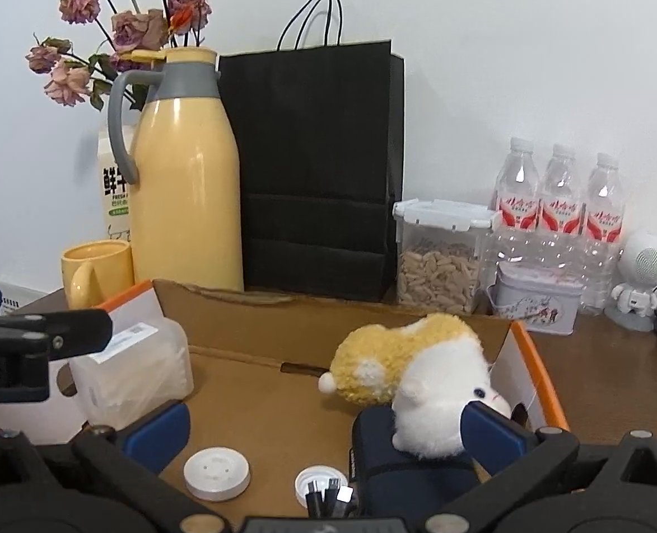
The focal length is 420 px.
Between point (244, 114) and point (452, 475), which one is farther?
point (244, 114)

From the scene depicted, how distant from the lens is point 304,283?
552 millimetres

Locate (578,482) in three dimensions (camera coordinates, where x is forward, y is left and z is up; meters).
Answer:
(0.072, -0.057, -0.047)

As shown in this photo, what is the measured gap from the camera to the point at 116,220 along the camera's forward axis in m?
0.551

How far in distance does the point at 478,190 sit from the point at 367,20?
0.300 metres

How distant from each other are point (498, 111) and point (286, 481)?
1.720ft

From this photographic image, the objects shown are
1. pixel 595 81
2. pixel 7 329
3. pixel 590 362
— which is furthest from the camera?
pixel 595 81

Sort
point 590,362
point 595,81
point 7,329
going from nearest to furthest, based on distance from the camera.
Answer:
1. point 7,329
2. point 590,362
3. point 595,81

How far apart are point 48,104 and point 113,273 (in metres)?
0.660

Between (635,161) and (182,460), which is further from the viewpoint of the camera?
(635,161)

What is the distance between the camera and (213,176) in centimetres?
44.3

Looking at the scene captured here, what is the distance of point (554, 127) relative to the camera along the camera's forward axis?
19.59 inches

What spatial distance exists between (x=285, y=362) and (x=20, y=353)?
27.1cm

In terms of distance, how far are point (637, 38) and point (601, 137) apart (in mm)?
179

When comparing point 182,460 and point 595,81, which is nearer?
point 182,460

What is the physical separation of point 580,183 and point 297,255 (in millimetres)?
402

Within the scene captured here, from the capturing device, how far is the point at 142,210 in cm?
43.3

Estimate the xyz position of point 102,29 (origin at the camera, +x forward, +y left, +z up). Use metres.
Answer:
(0.675, 0.465, 0.510)

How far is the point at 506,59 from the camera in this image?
49.4 cm

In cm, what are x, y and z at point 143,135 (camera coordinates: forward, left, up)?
(41.4, 20.3, 14.9)

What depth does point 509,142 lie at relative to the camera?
20.71 inches

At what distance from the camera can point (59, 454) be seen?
0.233ft

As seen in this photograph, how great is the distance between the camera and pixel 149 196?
425 millimetres
